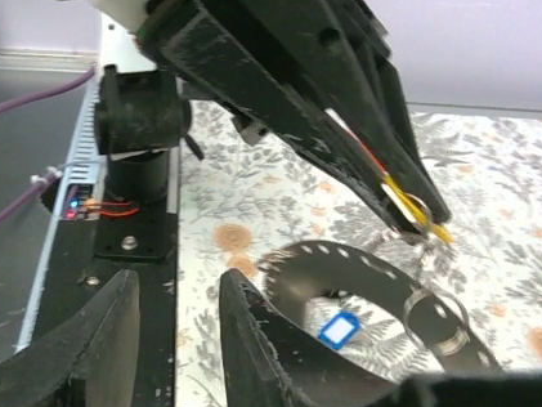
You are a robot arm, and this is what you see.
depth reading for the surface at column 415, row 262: 23.1 in
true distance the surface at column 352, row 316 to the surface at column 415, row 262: 4.3 in
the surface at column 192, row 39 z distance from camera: 7.5 in
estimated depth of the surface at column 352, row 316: 20.4 in
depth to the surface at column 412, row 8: 32.2 in
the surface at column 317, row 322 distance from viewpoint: 20.0 in
